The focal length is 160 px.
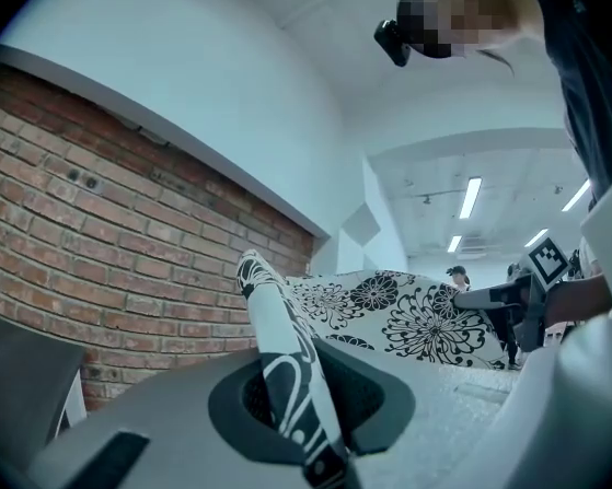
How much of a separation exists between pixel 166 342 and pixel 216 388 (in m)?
0.568

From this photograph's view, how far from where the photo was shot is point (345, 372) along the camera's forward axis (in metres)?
0.064

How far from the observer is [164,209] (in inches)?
14.39

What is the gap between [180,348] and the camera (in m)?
0.391

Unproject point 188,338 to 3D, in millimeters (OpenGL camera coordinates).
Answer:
(-369, -290, -408)

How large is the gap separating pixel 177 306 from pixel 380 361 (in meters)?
0.540

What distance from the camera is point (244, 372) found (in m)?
0.059

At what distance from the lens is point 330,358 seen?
0.075 meters

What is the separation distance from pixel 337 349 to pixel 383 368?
2.8 centimetres

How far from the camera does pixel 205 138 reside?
0.391 metres

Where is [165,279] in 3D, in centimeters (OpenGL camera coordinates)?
(-39.0, -9.2, -37.4)

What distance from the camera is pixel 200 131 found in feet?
1.246

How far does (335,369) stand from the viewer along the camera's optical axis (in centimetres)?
7.0

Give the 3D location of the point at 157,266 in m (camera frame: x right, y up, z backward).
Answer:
(-0.406, -0.054, -0.360)

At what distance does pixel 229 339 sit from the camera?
48.8cm
